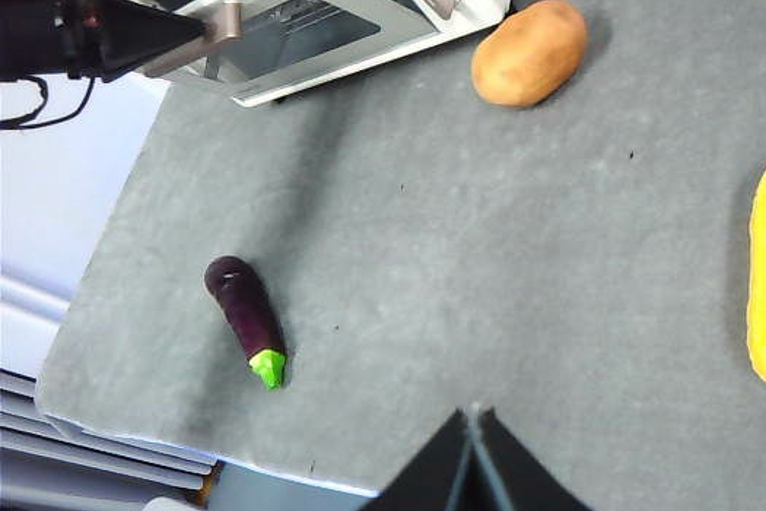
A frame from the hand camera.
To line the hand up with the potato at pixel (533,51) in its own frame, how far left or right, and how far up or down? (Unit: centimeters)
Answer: right 4.1, up 6.5
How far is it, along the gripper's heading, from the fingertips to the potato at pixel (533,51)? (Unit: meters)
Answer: 0.394
